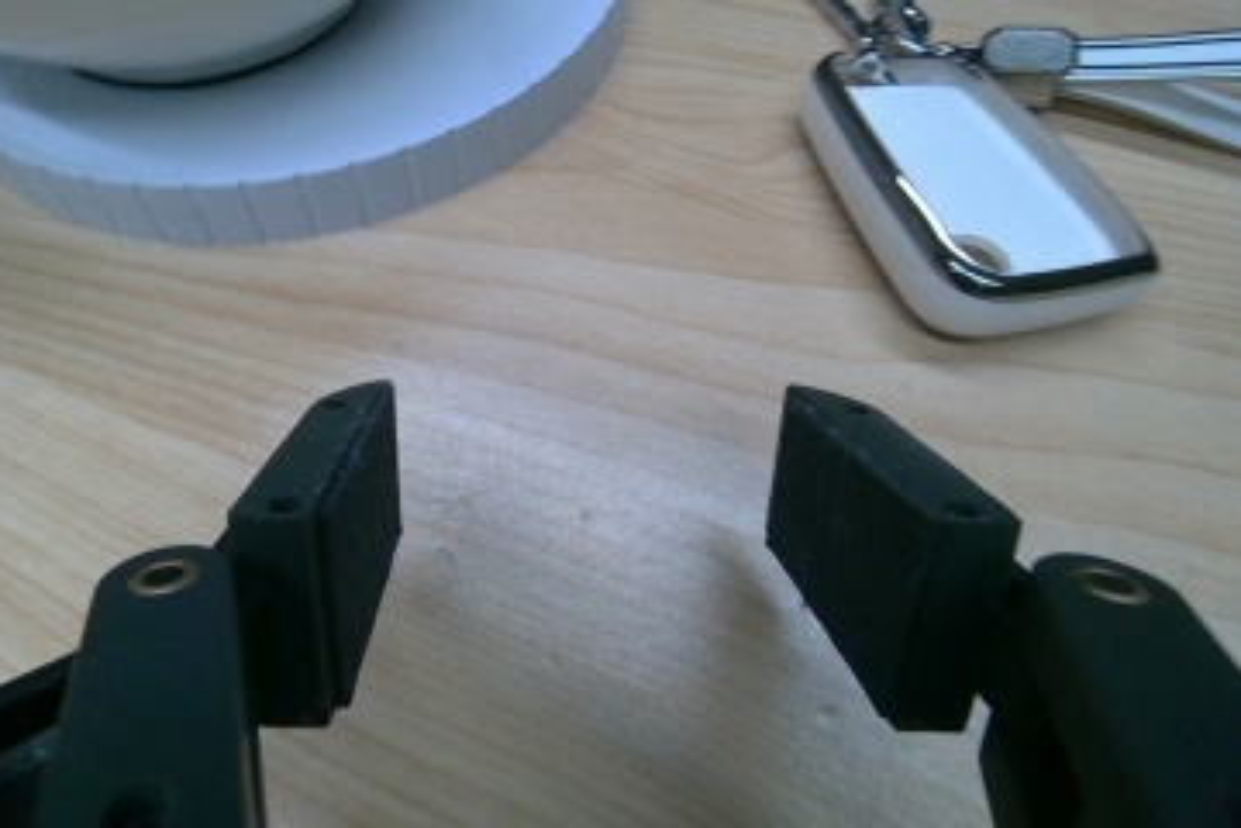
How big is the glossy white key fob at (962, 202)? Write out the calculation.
Actual span ≈ 6.8 cm
Opposite edges: (823, 62), (1078, 319)
Span in the image = √((1078 - 823)² + (319 - 62)²) = 362 px
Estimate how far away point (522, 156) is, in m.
0.158
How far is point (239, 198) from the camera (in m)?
0.139
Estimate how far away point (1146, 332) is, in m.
0.133
